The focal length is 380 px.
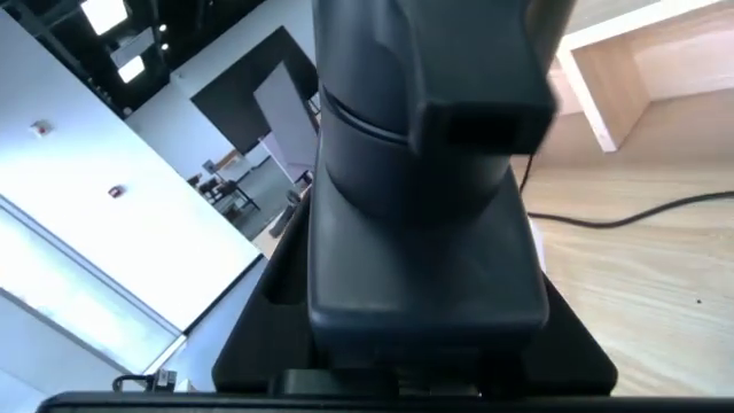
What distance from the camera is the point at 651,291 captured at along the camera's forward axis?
1.088ft

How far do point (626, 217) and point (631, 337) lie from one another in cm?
15.3

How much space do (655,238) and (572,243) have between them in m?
0.078

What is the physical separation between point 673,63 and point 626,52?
59 mm

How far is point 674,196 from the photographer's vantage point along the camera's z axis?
0.392 metres

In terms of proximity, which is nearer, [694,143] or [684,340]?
[684,340]

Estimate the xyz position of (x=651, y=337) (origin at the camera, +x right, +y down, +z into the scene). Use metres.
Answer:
(0.231, 0.107, 0.304)

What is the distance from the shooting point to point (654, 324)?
0.311 metres

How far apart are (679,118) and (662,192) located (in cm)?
14.0

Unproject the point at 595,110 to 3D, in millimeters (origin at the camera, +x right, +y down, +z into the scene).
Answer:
(291, -123, 476)

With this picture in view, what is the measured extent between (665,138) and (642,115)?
2.78 inches

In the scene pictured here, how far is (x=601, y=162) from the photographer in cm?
50.4

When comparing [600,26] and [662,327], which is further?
[600,26]

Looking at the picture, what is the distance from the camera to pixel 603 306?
349 millimetres

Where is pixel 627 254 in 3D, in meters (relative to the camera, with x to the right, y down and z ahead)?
(0.262, 0.047, 0.375)

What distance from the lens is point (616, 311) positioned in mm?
338

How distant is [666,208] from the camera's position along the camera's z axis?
0.388 metres

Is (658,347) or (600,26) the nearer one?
(658,347)

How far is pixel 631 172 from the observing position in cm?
45.7

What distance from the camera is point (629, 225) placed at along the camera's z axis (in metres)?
0.399

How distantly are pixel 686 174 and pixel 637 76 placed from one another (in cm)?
17.4
